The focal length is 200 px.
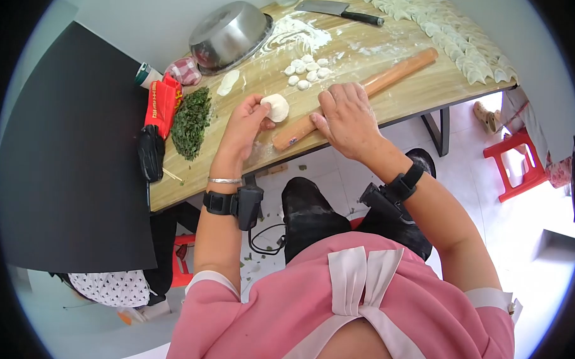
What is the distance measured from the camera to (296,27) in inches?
16.14

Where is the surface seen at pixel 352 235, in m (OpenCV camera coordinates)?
(0.141, 0.122, 0.392)

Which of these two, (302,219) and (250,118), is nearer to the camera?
(250,118)

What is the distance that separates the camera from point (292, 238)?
50.5cm

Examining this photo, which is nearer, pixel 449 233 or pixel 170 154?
pixel 449 233

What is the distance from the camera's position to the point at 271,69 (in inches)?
16.02

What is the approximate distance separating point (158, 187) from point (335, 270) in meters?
0.524

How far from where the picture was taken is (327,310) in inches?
6.80

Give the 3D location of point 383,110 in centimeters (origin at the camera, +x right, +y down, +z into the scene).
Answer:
(17.0, -12.3, 30.0)

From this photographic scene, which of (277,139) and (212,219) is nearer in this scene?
(212,219)

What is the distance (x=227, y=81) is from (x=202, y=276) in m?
0.457

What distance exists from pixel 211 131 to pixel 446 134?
3.353 feet

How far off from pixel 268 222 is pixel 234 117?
900mm

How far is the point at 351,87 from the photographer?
278 mm

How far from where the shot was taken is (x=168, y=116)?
1.558ft

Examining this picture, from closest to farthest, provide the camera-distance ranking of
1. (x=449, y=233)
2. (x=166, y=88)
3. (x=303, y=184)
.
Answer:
(x=449, y=233)
(x=166, y=88)
(x=303, y=184)

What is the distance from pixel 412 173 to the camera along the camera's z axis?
23.9 centimetres

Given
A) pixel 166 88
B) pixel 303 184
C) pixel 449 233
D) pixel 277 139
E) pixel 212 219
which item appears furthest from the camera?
pixel 303 184

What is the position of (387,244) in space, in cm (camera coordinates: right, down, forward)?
(20.2, 13.2, 34.2)

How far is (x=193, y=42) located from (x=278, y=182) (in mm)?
852

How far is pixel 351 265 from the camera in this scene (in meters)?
0.232

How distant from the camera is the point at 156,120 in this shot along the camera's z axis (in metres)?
0.517

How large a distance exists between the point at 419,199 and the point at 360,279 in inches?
5.57
